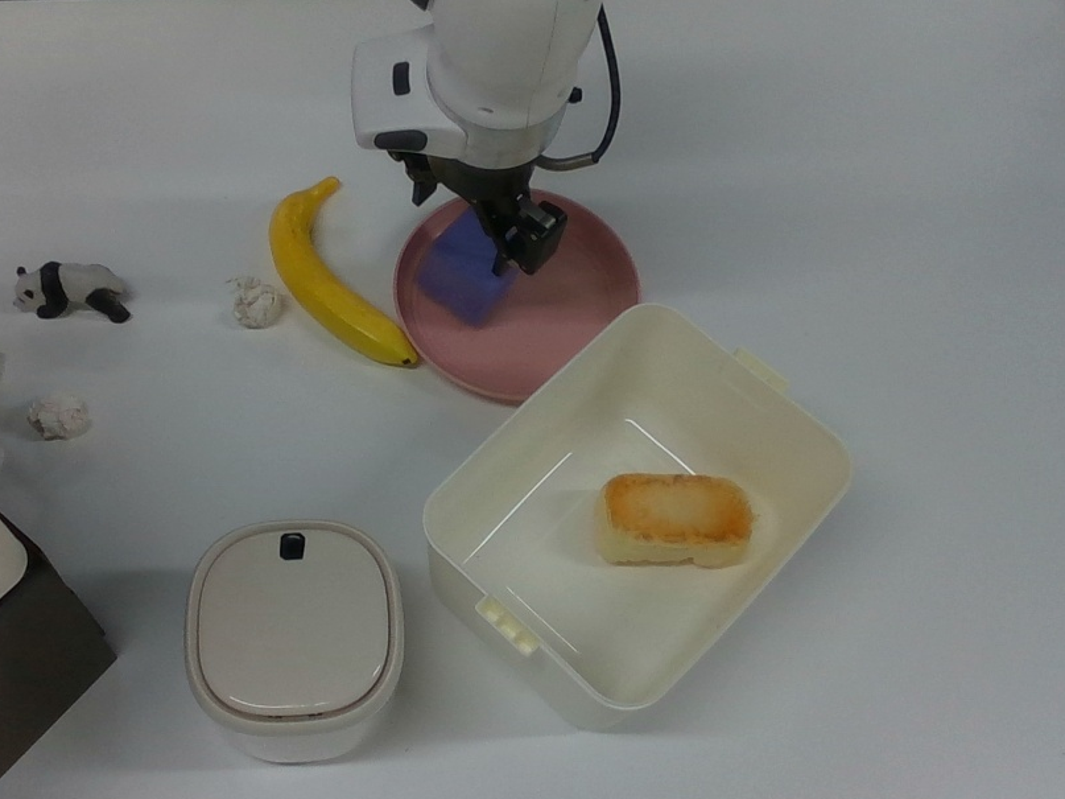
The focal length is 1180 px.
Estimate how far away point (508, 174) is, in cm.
74.6
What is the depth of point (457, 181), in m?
0.759
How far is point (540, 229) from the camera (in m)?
0.789
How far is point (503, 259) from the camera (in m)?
0.863
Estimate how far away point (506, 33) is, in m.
0.594
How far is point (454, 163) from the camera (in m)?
0.743
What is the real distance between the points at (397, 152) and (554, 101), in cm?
20.4
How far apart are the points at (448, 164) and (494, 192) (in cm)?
3.7
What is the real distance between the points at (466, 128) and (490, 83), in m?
0.053
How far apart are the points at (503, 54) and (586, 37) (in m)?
0.049
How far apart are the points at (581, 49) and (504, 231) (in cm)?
21.3
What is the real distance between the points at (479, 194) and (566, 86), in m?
0.114
